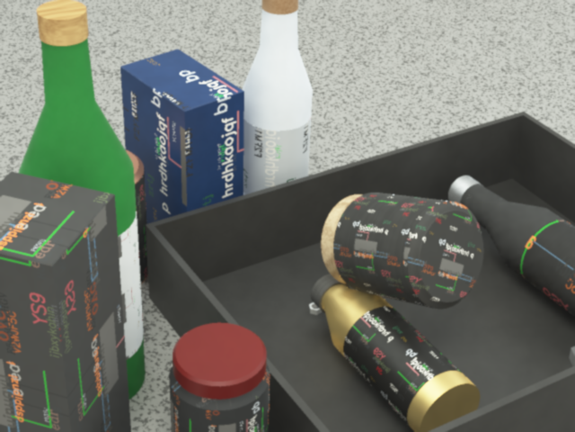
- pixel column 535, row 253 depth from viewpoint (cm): 89.0
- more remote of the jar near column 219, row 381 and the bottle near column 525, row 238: bottle
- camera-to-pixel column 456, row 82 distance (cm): 125.3
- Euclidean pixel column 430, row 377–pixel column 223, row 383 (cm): 16.8
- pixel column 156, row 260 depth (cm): 86.6
